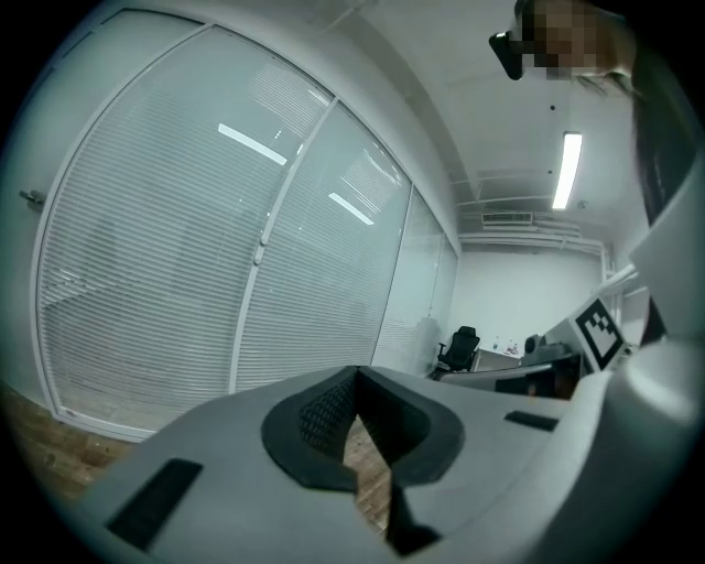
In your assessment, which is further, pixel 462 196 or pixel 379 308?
pixel 462 196

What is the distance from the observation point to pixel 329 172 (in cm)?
101.1

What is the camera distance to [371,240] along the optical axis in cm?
135.0

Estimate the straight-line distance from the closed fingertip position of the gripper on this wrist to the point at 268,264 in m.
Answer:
0.858

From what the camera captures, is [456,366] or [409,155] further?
[456,366]

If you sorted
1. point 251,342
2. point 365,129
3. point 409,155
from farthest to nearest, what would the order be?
1. point 409,155
2. point 365,129
3. point 251,342

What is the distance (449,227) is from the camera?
276.6cm

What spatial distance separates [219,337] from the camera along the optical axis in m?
0.663

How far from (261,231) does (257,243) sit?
0.222ft

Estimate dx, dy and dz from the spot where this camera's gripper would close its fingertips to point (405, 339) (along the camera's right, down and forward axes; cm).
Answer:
(62.6, 64.6, 180.9)

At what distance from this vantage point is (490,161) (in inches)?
76.20

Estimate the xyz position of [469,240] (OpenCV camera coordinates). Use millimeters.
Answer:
(2584, -938, 3216)

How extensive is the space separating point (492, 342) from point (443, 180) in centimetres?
322.5

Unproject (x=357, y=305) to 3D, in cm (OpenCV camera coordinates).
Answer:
(2.8, 18.3, 130.2)

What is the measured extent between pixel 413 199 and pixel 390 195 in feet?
1.583

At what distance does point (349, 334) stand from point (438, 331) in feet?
7.431

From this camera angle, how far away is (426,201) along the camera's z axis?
2017 mm

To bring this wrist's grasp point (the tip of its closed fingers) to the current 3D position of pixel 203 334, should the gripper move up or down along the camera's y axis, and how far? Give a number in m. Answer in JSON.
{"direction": "down", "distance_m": 0.192}

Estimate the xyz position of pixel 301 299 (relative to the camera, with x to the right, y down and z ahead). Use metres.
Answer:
(-0.315, 0.099, 0.968)

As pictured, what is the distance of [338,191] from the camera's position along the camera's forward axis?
107.8cm

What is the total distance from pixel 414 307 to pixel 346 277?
1.192m

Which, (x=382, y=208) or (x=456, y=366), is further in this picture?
(x=456, y=366)

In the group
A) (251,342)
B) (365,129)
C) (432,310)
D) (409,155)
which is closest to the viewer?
(251,342)

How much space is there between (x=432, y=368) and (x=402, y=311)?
195.1 cm

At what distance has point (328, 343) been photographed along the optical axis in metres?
1.134

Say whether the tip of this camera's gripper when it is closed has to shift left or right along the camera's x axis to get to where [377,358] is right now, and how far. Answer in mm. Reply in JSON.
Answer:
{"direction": "right", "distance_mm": 224}

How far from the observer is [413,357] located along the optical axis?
2142 millimetres
